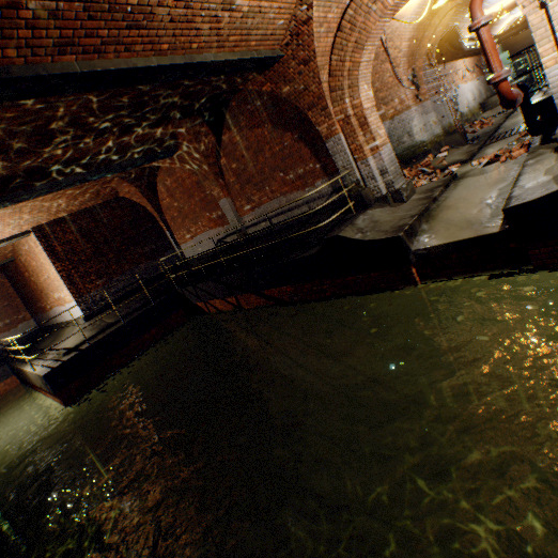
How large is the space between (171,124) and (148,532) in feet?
37.4

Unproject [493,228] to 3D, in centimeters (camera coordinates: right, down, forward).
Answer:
(359, -89, 597)

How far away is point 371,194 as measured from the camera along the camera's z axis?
29.1 feet

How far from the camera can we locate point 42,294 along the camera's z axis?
15380mm

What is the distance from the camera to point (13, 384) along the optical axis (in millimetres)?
16909

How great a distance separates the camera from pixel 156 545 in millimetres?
9266

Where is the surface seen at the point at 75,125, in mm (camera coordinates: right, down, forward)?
(-4246, -3207, 6641)

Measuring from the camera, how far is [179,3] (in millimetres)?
4412

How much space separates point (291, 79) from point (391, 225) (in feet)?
14.0

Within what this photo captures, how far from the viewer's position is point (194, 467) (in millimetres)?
11206

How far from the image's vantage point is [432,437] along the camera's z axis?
26.5ft

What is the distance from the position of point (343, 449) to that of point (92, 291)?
10432 millimetres

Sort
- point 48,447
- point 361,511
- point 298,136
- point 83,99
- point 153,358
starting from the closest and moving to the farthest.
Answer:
point 83,99 → point 361,511 → point 298,136 → point 153,358 → point 48,447

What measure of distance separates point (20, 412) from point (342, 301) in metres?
18.2

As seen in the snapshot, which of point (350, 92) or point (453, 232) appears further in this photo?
point (350, 92)

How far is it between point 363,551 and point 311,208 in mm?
8088

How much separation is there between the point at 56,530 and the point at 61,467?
3644mm

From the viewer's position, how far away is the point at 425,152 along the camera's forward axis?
12458mm

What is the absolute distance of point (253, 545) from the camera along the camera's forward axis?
843cm

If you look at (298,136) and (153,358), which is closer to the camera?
(298,136)

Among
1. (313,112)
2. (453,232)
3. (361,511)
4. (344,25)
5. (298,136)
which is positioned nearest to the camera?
(453,232)

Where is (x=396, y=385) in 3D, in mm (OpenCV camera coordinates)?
(2812, 2541, 8748)
